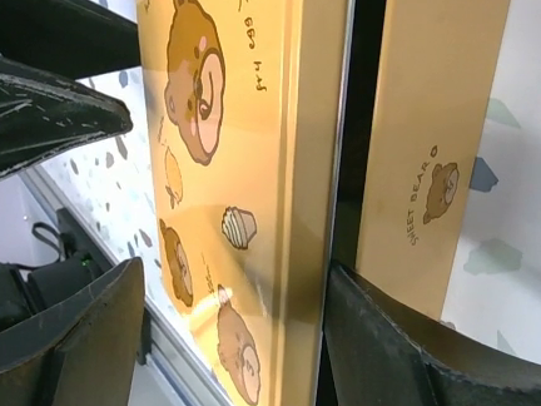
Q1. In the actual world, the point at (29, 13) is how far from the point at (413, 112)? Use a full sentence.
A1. Measured point to point, the point at (29, 13) and the point at (413, 112) are 6.3 inches apart.

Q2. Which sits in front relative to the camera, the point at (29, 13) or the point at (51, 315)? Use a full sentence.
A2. Comparing the point at (29, 13) with the point at (51, 315), the nearer to the camera is the point at (51, 315).

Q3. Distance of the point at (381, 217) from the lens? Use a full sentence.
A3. Looking through the camera, the point at (381, 217) is about 5.4 inches away.

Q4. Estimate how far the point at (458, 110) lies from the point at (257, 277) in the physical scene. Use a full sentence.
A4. In the real scene, the point at (257, 277) and the point at (458, 110) are separated by 2.9 inches, point to point.

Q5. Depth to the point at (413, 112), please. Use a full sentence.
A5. The camera sees the point at (413, 112) at a depth of 5.0 inches.

